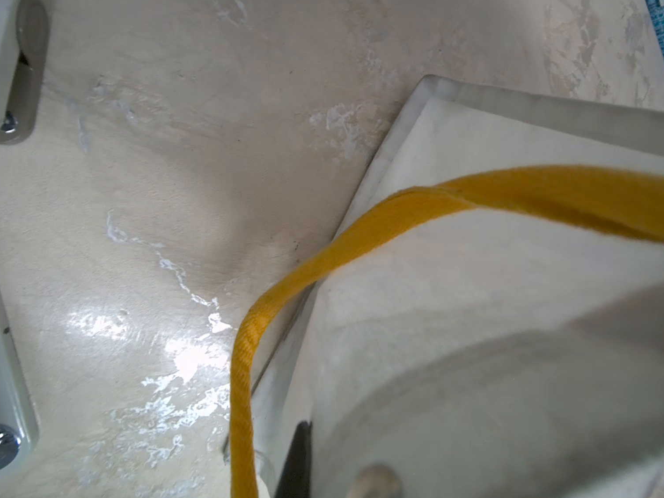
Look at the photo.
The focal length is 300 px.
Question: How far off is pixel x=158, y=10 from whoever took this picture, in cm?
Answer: about 15.5 cm

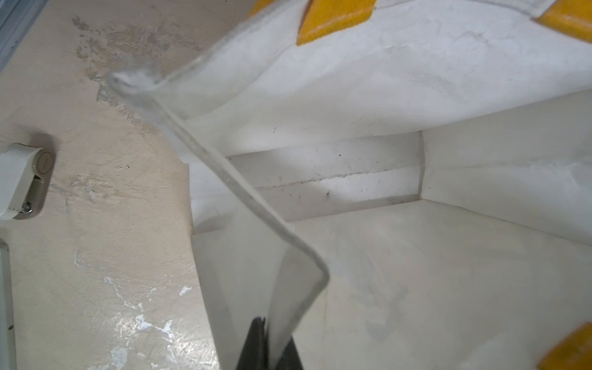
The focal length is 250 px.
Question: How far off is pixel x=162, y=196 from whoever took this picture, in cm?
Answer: about 25.3 cm

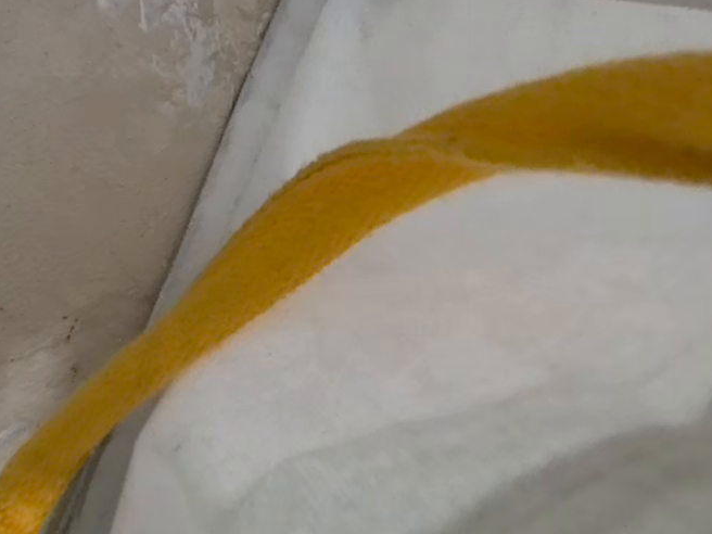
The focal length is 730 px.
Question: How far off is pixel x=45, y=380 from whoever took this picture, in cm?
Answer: about 19.5 cm

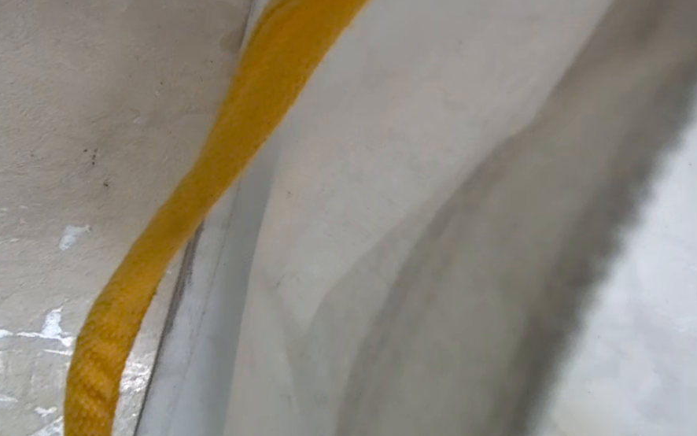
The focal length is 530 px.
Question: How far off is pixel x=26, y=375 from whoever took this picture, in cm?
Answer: about 22.6 cm

